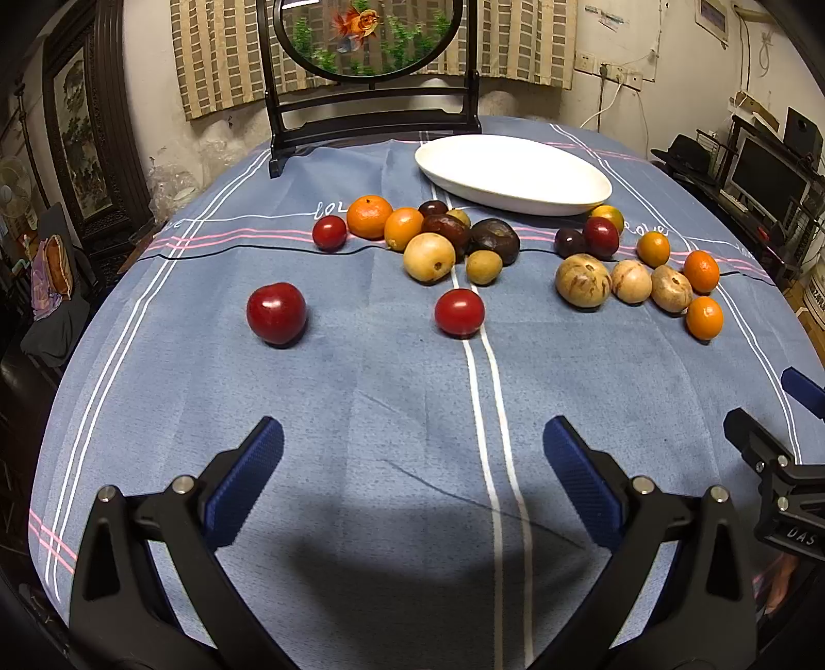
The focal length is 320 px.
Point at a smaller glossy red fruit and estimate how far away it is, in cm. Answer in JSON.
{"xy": [459, 312], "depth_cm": 19.4}
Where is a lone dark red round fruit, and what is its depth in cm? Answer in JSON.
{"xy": [276, 312], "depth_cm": 18.5}
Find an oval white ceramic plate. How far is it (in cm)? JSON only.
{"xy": [516, 172], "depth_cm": 38.9}
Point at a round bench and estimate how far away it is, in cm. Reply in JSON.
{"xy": [392, 392], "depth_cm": 17.8}
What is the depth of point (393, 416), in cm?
16.7
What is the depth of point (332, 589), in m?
0.10
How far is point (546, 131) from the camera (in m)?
0.53
